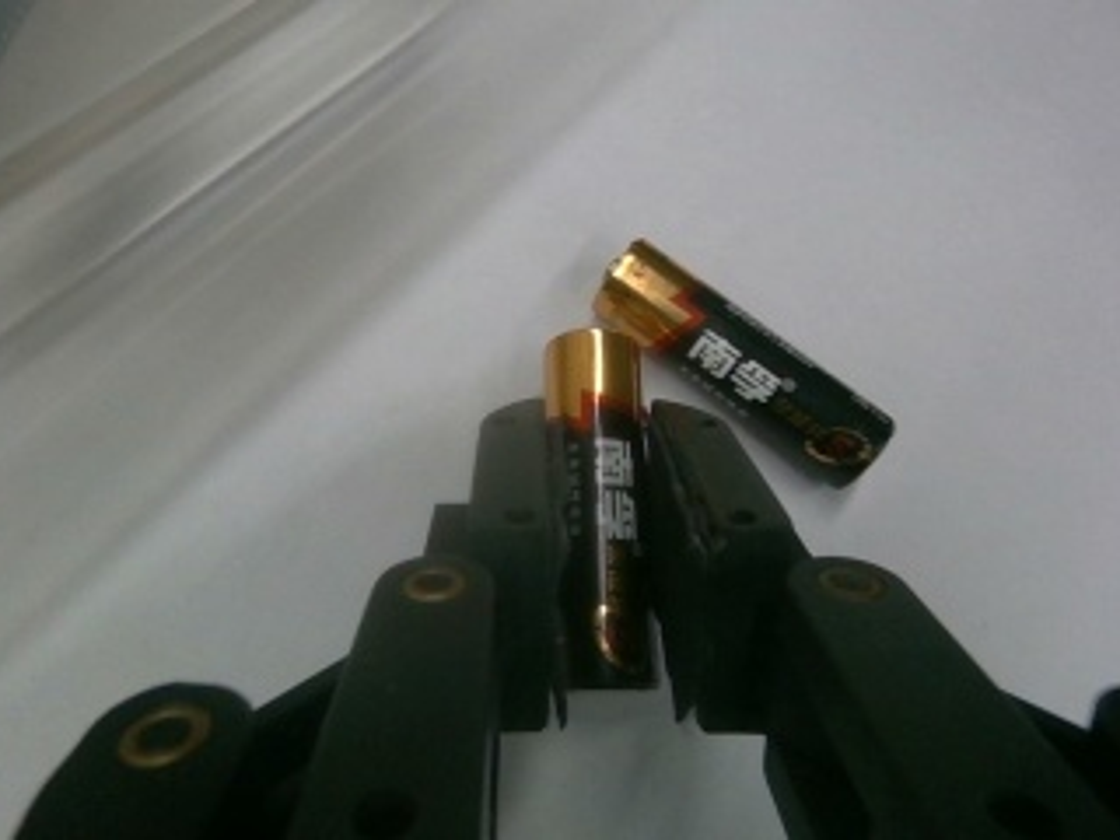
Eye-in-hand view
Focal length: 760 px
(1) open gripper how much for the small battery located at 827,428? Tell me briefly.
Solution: About 1.2 cm across.
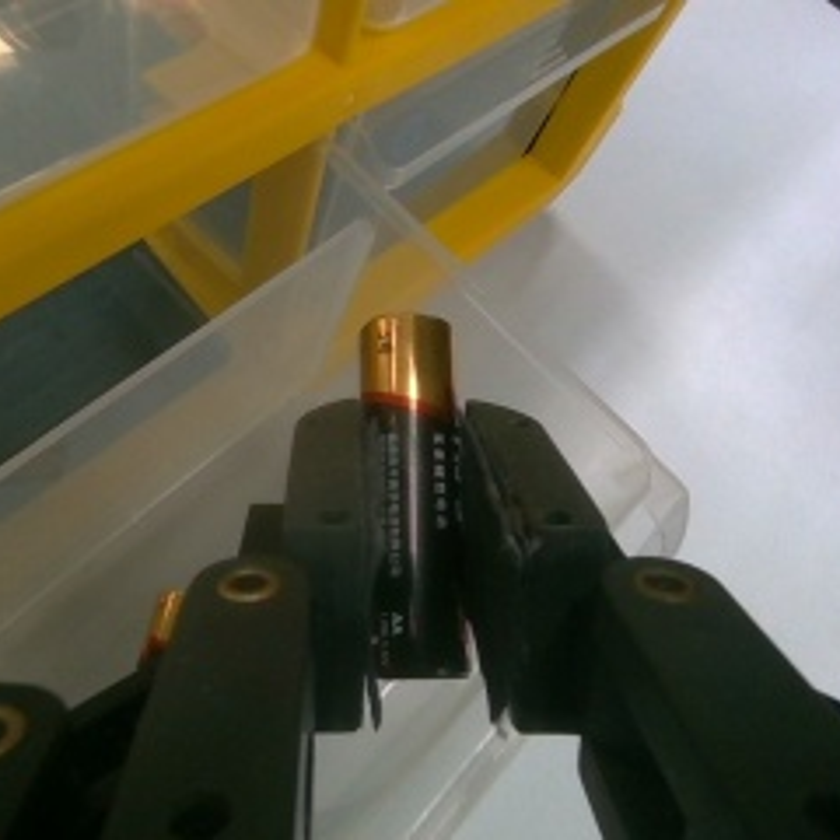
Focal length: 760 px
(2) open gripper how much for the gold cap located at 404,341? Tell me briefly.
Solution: About 1.1 cm across.
